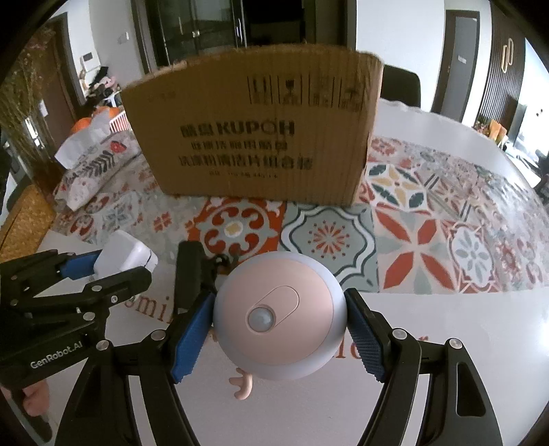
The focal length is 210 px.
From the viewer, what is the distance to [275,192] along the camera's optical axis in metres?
0.213

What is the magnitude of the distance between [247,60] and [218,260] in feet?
0.511

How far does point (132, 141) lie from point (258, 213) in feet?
1.060

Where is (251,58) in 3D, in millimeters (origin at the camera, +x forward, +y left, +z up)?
(110, 16, 111)

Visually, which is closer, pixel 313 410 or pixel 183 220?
pixel 313 410

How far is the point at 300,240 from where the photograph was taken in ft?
0.627

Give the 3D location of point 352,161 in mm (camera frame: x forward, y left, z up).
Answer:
(163, -64, 52)

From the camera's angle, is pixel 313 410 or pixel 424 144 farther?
pixel 424 144

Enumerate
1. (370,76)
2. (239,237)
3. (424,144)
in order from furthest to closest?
(424,144) → (239,237) → (370,76)

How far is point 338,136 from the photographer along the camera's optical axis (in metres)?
0.148

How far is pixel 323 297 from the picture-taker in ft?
0.302

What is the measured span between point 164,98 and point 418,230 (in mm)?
275

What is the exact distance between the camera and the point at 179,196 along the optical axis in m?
0.245

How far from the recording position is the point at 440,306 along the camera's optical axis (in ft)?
0.440

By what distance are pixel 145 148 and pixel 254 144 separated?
0.123 meters

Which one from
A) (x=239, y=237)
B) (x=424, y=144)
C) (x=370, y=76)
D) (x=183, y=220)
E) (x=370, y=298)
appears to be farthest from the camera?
(x=424, y=144)

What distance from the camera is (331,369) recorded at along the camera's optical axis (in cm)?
11.8

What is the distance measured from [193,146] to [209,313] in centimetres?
15.0

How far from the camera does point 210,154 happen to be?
0.185m

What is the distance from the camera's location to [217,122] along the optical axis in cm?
15.6

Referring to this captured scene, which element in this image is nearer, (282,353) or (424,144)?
(282,353)

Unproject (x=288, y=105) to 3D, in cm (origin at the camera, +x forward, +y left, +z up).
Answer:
(13.6, -1.0, 8.5)

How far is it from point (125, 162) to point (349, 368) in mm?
462
